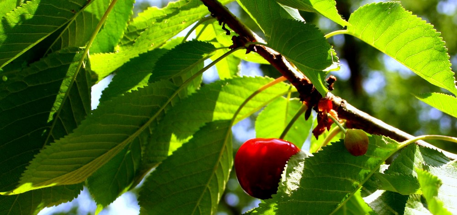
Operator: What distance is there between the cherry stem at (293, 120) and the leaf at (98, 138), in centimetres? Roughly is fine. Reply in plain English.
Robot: 8 centimeters
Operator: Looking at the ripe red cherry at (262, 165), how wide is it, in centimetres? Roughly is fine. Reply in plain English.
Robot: It measures about 2 centimeters.
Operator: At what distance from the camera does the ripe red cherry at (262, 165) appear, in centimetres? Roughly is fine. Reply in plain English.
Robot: Depth: 23 centimeters.
